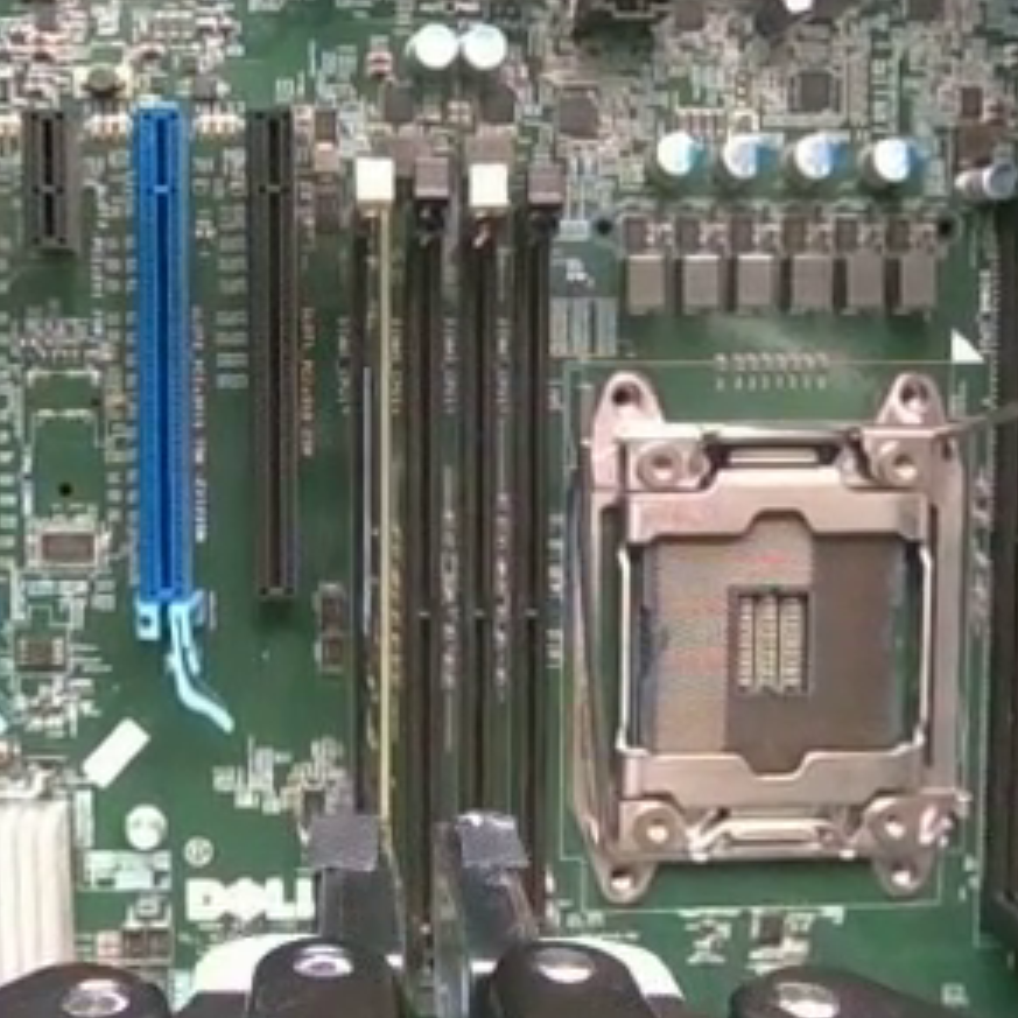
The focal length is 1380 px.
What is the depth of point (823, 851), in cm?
26.7
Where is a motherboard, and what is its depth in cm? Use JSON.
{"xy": [463, 456], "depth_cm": 26.3}
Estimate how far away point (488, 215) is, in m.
0.250
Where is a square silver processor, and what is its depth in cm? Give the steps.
Position in the image: (767, 711)
Opposite edges: (767, 428), (767, 858)
Size in pixels = 858 - 428 = 430 px
True size ≈ 8.4 cm
Distance from the camera = focal length · true size / size in pixels = 1380 · 8.4 / 430 = 27.0 cm
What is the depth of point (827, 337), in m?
0.266
